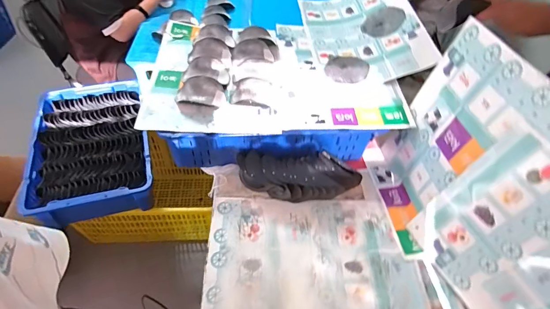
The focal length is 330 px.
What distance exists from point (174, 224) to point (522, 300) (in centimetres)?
125.8

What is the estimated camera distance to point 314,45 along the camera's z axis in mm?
1226

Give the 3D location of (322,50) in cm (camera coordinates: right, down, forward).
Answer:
(17.3, -38.3, 121.8)

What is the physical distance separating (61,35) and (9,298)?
1.900 metres

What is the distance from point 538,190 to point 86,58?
1.948 meters

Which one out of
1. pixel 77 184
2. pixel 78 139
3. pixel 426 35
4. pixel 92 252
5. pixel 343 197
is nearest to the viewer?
pixel 343 197

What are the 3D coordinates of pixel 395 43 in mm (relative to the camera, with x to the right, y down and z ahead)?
(422, -388, 1157)

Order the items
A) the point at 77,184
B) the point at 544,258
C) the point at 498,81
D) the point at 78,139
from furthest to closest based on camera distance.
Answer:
the point at 78,139 > the point at 77,184 > the point at 498,81 > the point at 544,258

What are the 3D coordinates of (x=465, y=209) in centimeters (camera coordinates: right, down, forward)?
(44.1, 12.6, 76.6)

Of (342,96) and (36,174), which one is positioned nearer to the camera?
(342,96)

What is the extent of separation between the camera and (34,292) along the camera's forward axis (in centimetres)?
27.0

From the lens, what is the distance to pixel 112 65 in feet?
5.452

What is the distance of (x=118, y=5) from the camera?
154.9cm

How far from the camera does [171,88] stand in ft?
3.323

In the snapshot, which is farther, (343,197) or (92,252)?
(92,252)

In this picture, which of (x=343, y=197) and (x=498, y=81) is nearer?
(x=498, y=81)

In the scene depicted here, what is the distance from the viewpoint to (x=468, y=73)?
79.5cm

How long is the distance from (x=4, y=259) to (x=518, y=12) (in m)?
1.291

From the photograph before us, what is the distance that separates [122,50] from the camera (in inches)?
62.35

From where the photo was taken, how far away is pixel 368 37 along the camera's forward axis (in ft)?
3.993

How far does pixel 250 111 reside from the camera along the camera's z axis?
3.106 ft

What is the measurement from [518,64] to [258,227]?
703mm

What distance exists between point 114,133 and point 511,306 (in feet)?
4.716
